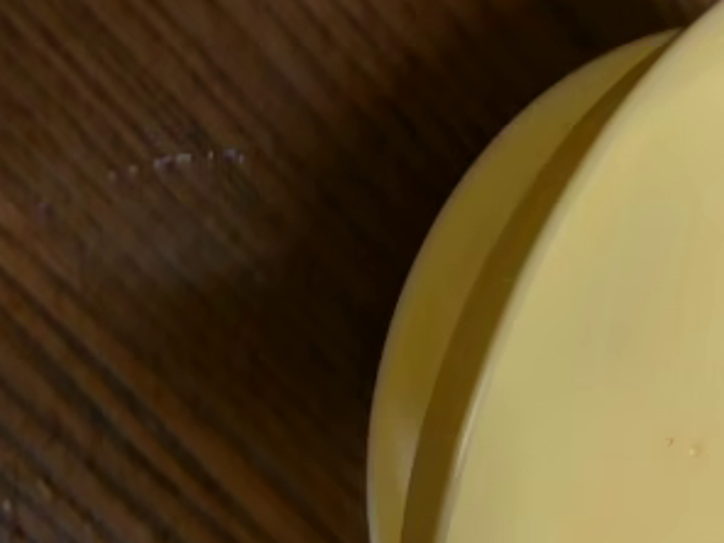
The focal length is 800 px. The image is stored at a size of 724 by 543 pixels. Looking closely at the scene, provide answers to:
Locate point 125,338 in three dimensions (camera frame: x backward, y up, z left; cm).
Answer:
(-15.6, -1.3, 4.5)

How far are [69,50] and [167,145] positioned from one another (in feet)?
0.078

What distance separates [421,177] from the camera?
173mm

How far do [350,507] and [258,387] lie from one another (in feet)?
0.109

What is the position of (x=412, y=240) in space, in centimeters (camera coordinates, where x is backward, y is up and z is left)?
(-17.3, 0.6, -1.1)

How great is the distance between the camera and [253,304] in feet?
0.535

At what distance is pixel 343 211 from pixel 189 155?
0.107 ft

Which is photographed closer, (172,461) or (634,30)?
(172,461)

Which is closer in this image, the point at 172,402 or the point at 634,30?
the point at 172,402

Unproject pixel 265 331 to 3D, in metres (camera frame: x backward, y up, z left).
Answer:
(-0.164, -0.012, 0.019)

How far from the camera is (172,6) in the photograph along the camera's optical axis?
16.0cm

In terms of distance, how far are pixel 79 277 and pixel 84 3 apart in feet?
0.167

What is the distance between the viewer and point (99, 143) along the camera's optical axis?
0.511ft

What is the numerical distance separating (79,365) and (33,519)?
30mm

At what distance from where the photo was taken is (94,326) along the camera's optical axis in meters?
0.155

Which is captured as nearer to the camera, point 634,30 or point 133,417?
point 133,417

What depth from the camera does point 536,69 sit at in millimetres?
182

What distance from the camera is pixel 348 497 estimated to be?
0.168 metres

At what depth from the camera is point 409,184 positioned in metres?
0.173

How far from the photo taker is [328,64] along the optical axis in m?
0.168

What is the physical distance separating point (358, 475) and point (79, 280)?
0.225 ft
